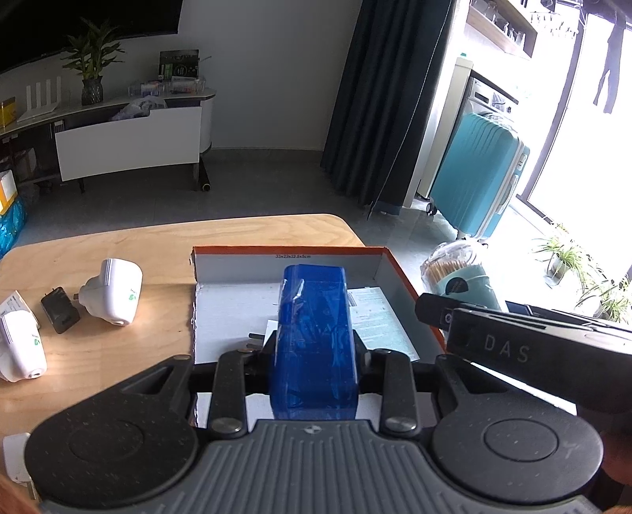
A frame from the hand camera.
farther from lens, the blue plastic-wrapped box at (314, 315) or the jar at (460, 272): The jar.
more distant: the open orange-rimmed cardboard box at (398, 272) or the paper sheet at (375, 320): The open orange-rimmed cardboard box.
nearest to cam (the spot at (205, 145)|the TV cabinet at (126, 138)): The TV cabinet at (126, 138).
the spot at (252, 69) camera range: 116.9cm.
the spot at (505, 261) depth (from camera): 132.8cm.
